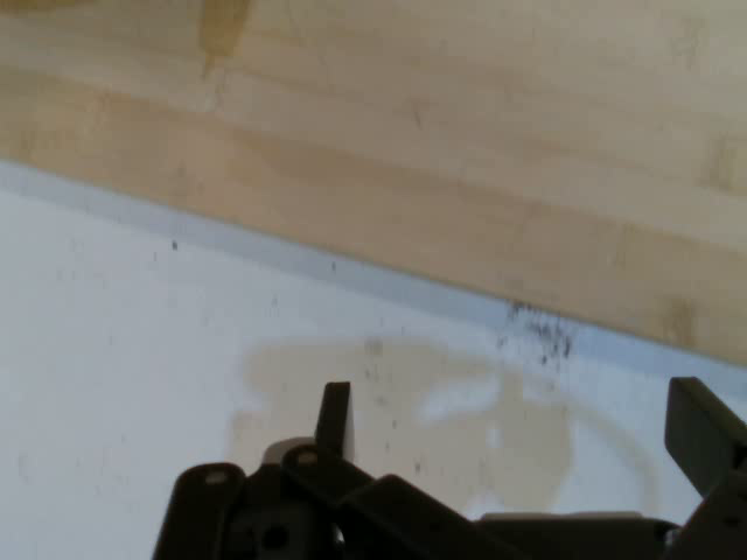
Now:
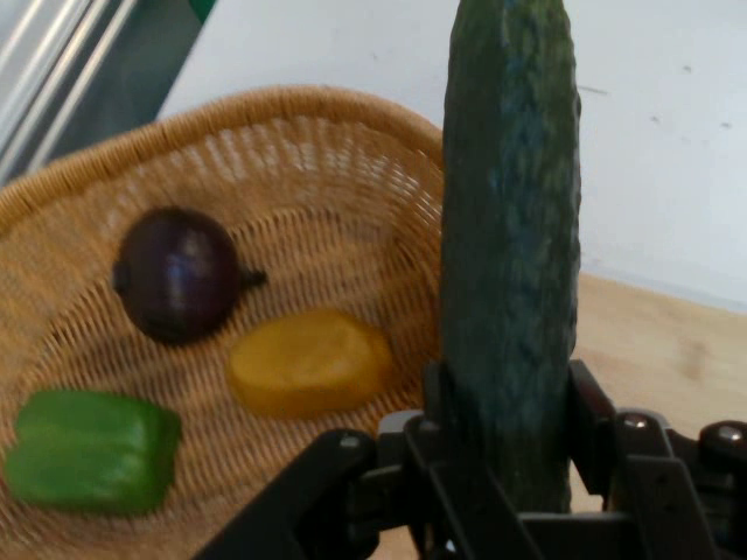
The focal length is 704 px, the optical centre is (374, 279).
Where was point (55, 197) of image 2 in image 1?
out of view
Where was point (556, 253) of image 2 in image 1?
out of view
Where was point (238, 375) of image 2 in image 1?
out of view
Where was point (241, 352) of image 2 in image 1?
out of view
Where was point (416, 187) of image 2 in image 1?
out of view
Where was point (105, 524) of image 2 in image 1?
out of view
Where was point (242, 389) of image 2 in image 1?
out of view
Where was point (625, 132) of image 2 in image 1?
out of view
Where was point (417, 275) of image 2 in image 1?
out of view
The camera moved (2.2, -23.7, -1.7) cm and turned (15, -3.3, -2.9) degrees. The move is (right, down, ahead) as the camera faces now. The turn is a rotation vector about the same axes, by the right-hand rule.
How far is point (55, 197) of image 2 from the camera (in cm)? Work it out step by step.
Same point in image 1: out of view, so can't triangulate
Estimated depth ≈ 42.8 cm
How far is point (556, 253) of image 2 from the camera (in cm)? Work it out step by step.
Same point in image 1: out of view, so can't triangulate
Estimated depth ≈ 15.5 cm
